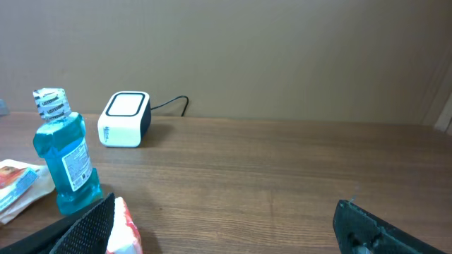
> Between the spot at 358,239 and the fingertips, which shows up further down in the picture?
The spot at 358,239
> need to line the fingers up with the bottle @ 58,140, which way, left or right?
Left
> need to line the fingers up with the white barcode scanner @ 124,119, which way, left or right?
Left
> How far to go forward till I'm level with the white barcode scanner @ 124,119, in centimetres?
Roughly 36.2 cm
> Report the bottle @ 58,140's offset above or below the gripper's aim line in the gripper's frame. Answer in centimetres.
5.9 cm down
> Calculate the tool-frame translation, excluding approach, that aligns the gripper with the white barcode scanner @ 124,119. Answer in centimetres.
20.7 cm to the left and 11.2 cm down
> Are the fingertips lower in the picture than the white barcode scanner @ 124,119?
Yes
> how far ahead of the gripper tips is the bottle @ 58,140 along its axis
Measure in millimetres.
Roughly 169 mm
